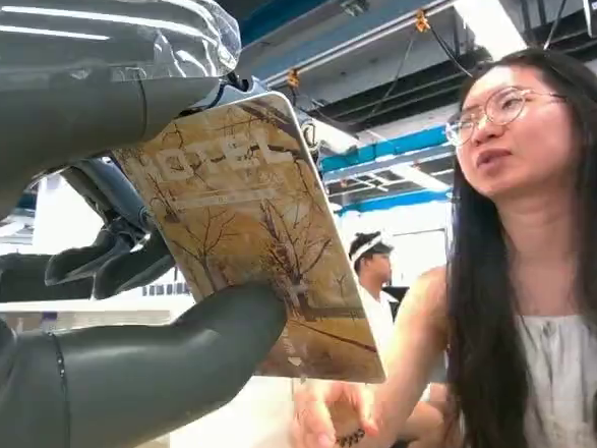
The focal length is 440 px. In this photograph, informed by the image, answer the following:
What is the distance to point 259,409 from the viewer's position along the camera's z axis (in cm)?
55.6

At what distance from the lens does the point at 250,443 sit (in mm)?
539

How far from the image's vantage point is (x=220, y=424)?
510 millimetres

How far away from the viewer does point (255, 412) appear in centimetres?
55.1
